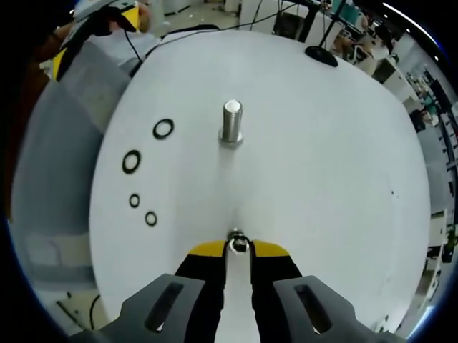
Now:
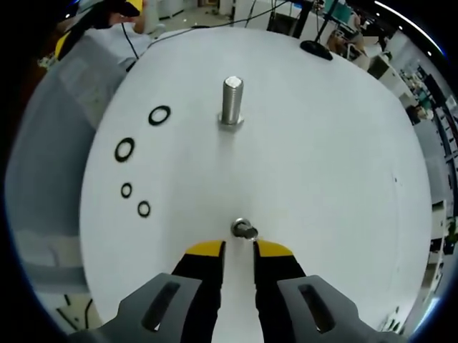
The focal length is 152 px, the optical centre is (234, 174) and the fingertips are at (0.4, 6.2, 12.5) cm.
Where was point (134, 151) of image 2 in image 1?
[141, 164]
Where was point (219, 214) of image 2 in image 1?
[219, 222]
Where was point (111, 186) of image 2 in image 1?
[119, 197]
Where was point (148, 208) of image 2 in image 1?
[154, 218]
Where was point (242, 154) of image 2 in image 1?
[241, 171]
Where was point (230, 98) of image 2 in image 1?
[230, 122]
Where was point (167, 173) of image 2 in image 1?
[172, 186]
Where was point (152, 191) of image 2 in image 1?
[158, 202]
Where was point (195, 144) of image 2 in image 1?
[198, 160]
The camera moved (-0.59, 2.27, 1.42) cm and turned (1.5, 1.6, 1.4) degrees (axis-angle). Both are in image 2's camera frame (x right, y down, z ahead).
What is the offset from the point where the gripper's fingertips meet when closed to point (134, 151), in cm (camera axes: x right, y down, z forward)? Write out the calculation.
Same point in image 1: (141, 164)
Lens distortion: too large to triangulate
Depth ≈ 16.0 cm
Right of the camera ≈ -12.4 cm
Down from the camera ≈ -2.9 cm
Offset = (right, down, depth) - fingertips = (-12.4, -2.9, 16.0) - (0.4, 6.2, 12.5) = (-12.8, -9.1, 3.5) cm
Is that point where the fingertips would close? no
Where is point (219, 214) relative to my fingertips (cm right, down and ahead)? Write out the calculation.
Same point in image 1: (219, 222)
Lens distortion: too large to triangulate
Depth ≈ 14.8 cm
Right of the camera = (x - centre x) * depth / focal length = (219 - 234) * 14.8 / 152 = -1.5 cm
Down from the camera = (y - centre y) * depth / focal length = (214 - 174) * 14.8 / 152 = 3.9 cm
Offset = (right, down, depth) - fingertips = (-1.5, 3.9, 14.8) - (0.4, 6.2, 12.5) = (-1.9, -2.3, 2.3) cm
Is that point where the fingertips would close? no
